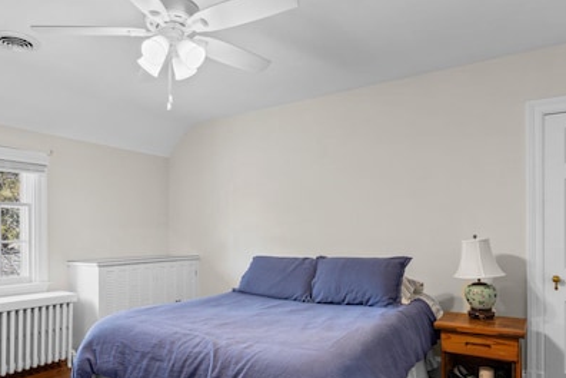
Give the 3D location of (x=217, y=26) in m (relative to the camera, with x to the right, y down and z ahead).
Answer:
(-0.31, -0.73, 2.01)

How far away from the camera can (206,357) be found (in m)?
1.93

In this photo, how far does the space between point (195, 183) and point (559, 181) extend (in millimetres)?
3319

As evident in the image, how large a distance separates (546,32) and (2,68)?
12.0ft

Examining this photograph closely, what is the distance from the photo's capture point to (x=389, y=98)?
3785 mm

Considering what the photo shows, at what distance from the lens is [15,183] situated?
3577 millimetres

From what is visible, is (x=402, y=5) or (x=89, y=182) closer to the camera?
(x=402, y=5)

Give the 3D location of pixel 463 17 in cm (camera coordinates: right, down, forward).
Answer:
(103, -98, 277)

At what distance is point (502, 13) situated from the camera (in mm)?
2745

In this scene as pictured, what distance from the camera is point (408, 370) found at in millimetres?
2453

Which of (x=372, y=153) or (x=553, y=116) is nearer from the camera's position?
(x=553, y=116)

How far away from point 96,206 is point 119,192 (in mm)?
319

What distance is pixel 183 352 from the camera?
2000mm

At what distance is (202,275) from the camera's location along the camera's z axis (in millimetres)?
4664

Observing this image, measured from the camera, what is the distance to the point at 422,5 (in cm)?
257

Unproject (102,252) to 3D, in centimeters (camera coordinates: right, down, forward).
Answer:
(-188, 66, 420)

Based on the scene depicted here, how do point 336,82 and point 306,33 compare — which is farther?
point 336,82

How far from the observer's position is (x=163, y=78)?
3.45 metres

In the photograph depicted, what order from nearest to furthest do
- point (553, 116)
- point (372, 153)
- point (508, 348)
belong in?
point (508, 348)
point (553, 116)
point (372, 153)

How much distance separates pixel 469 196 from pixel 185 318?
230 cm

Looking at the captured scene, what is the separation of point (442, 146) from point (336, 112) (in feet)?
3.12

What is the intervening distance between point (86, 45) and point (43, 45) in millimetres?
279

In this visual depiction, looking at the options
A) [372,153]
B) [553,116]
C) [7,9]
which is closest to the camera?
[7,9]
